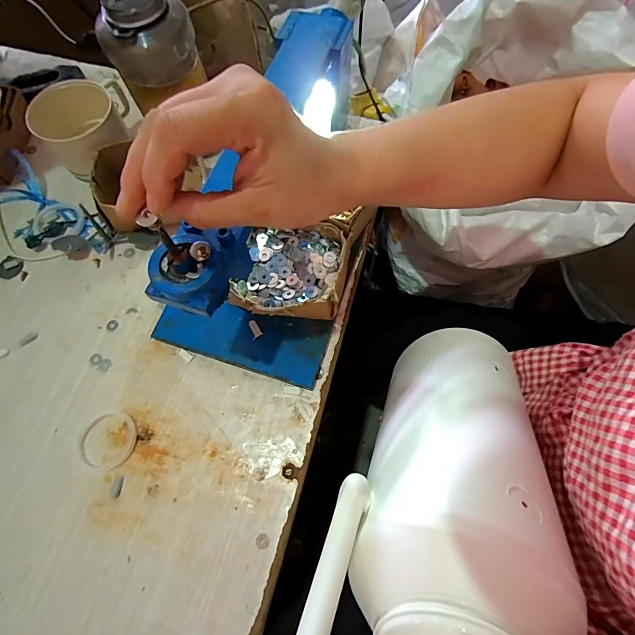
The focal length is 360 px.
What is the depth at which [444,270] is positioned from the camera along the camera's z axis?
64.2 cm

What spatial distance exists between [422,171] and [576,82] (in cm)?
14.4

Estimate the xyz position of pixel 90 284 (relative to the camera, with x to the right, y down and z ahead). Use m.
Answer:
(-0.290, -0.042, 0.461)

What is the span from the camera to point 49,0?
892mm

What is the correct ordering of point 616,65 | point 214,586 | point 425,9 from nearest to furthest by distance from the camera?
point 214,586 < point 616,65 < point 425,9

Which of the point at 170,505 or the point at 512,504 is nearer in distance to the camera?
the point at 512,504

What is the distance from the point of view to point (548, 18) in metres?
0.481

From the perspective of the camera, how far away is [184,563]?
34.5 cm

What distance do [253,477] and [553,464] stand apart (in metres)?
0.304

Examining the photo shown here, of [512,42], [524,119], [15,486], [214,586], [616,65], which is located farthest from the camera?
[512,42]

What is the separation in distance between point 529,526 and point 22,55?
966 millimetres

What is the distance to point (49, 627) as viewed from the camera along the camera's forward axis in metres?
0.326

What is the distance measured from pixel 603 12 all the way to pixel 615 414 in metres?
0.550

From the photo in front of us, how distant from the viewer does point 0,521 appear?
360 millimetres

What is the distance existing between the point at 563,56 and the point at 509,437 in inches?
21.51

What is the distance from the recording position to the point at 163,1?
402mm

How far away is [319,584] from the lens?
249mm

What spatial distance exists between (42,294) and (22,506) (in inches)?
9.60

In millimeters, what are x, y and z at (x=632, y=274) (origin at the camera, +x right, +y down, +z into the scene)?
(563, -77, 642)

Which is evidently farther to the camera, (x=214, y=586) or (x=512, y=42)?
(x=512, y=42)

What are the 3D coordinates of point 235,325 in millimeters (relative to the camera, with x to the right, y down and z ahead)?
(-97, 9, 423)

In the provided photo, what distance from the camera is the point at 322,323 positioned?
42.1 centimetres

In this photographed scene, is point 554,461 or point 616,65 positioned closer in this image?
point 554,461
